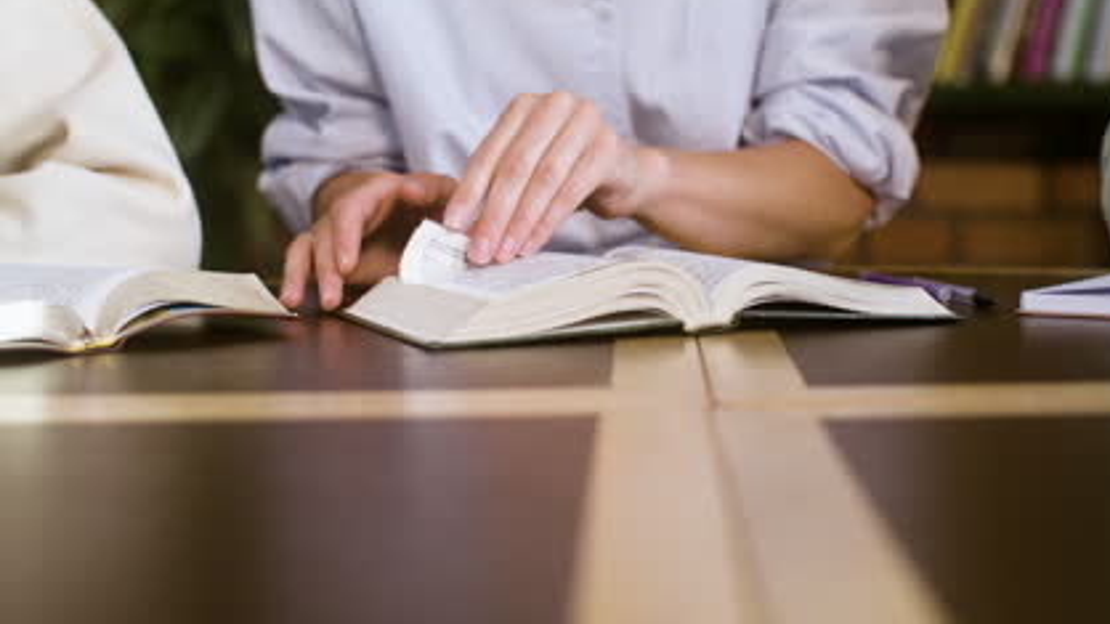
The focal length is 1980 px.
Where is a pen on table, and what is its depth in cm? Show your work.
Position in the image: (933, 288)
Endpoints: (861, 274), (994, 301)
Apparent span = √((994 − 861)² + (301 − 274)²) = 136 px
Actual span ≈ 7.5 cm
Depth = focal length × actual span ÷ apparent span = 1980 × 7.5 ÷ 136 = 109.2 cm
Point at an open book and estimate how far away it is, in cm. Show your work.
Position in the image: (601, 293)
Endpoints: (346, 309), (951, 314)
Apparent span = √((951 − 346)² + (314 − 309)²) = 605 px
Actual span ≈ 29.8 cm
Depth = focal length × actual span ÷ apparent span = 1980 × 29.8 ÷ 605 = 97.5 cm
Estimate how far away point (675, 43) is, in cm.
144.1
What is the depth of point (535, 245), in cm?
108.2
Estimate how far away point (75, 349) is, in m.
0.933
